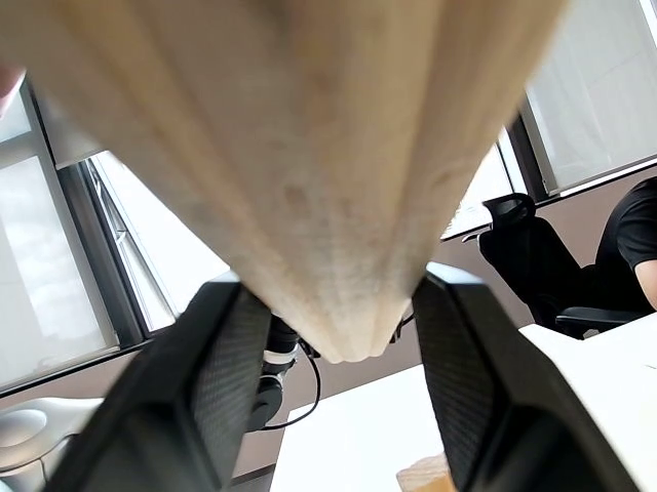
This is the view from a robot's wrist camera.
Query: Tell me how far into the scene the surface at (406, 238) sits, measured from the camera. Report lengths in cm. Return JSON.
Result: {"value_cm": 6.2}
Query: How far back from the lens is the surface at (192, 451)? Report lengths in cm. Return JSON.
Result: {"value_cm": 6.2}
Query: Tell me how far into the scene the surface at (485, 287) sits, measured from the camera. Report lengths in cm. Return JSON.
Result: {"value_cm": 7.4}
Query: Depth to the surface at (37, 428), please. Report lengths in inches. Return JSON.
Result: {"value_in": 11.1}
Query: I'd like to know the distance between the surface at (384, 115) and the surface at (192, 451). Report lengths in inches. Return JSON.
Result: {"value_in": 2.7}
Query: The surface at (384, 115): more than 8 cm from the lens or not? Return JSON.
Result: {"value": false}
